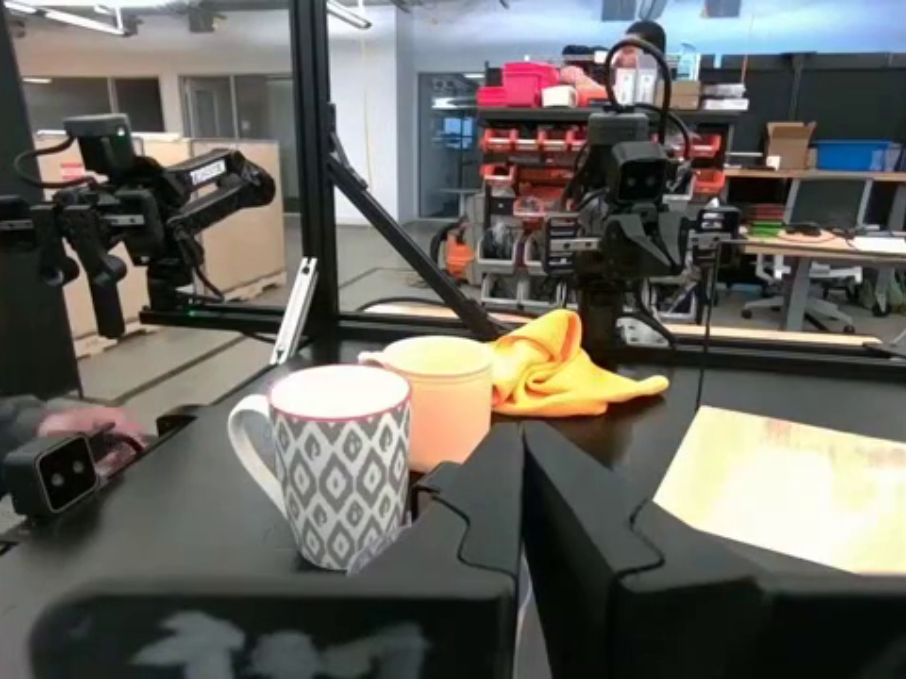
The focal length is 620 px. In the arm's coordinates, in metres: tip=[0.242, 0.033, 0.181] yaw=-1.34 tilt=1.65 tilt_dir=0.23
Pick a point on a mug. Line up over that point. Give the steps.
Mug: at (335, 408)
Going straight down, the gripper lands: below the image
Error right in the image ≈ -0.078 m
Error up in the image ≈ 0.216 m
Image right, in the arm's axes = (cos(yaw), sin(yaw)) = (cos(-1.34), sin(-1.34)) = (0.229, -0.973)
Image up, in the arm's axes = (-sin(yaw), cos(yaw)) = (0.973, 0.229)
Move = error right · image right + error up · image up = -0.078 · (0.229, -0.973) + 0.216 · (0.973, 0.229) = (0.192, 0.125) m
New position = tip + move = (0.242, 0.033) + (0.192, 0.125) = (0.434, 0.158) m
Length of the move = √(0.192² + 0.125²) = 0.229 m
Already lined up (within 0.02 m)? 0.229 ≥ 0.02, so no
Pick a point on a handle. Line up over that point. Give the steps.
Handle: at (255, 406)
Going straight down, the gripper lands: below the image
Error right in the image ≈ -0.130 m
Error up in the image ≈ 0.241 m
Image right, in the arm's axes = (cos(yaw), sin(yaw)) = (cos(-1.34), sin(-1.34)) = (0.229, -0.973)
Image up, in the arm's axes = (-sin(yaw), cos(yaw)) = (0.973, 0.229)
Move = error right · image right + error up · image up = -0.130 · (0.229, -0.973) + 0.241 · (0.973, 0.229) = (0.205, 0.182) m
New position = tip + move = (0.242, 0.033) + (0.205, 0.182) = (0.447, 0.215) m
Length of the move = √(0.205² + 0.182²) = 0.274 m
Already lined up (within 0.02 m)? 0.274 ≥ 0.02, so no
